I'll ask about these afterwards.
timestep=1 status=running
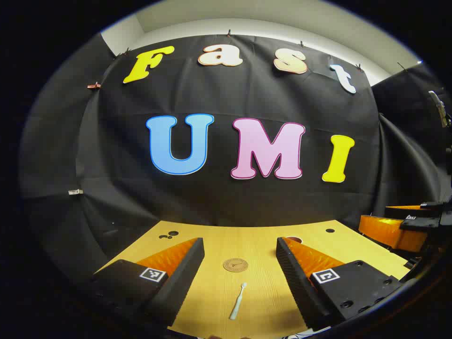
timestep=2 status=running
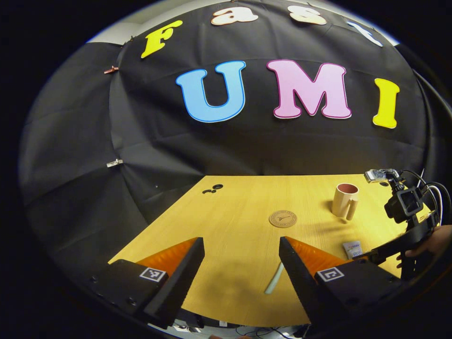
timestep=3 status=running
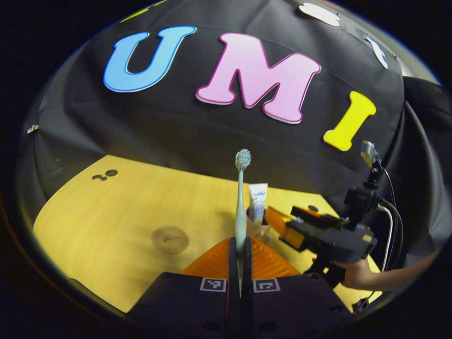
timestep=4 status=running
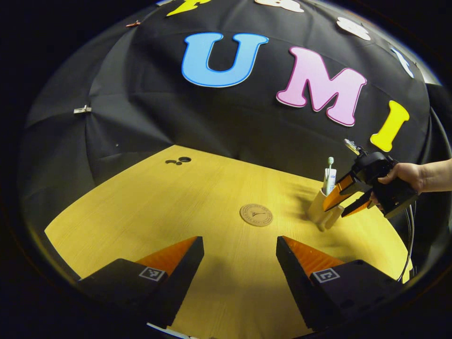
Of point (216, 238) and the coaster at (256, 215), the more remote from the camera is the coaster at (256, 215).
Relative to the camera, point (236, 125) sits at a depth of 60.1 centimeters.
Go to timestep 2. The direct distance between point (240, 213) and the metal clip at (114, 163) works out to 71.3 centimeters.
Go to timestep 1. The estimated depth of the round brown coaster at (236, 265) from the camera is 44.3 centimeters.
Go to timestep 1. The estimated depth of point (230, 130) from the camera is 68.3 centimeters.
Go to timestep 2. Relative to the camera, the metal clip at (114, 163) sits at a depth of 66.1 centimeters.
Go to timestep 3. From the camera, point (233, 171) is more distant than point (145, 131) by 11.6 centimeters.
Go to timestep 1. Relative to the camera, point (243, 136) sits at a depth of 68.3 centimeters.
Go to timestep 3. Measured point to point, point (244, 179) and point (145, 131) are 45.4 centimeters apart.
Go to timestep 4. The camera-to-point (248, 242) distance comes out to 27.8 centimeters.
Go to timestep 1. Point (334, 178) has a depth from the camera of 68.4 centimeters.
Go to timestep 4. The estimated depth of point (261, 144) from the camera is 62.4 centimeters.
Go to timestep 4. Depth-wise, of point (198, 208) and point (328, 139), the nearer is point (198, 208).
